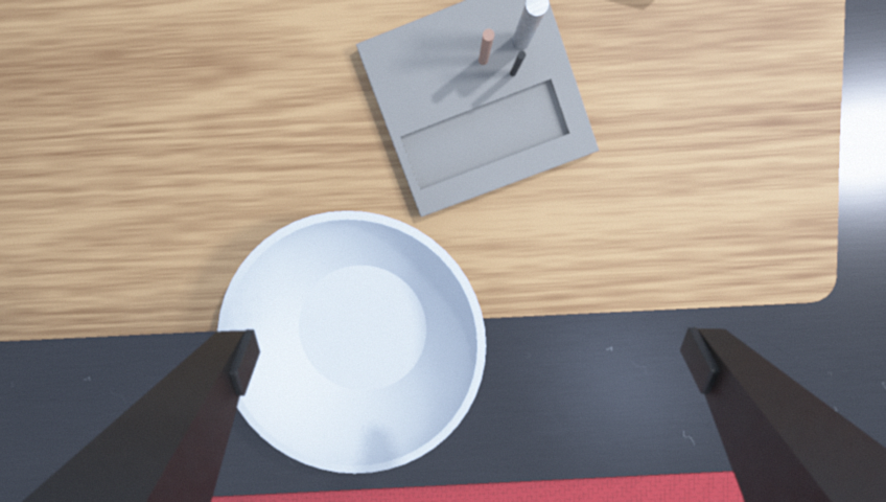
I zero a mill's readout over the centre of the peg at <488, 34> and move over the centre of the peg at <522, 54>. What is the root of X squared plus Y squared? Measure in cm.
Approximately 2 cm
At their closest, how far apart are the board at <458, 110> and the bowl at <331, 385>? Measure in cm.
Approximately 2 cm
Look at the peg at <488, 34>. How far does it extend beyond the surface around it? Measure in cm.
Approximately 6 cm
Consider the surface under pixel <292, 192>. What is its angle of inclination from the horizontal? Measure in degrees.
Approximately 0 deg
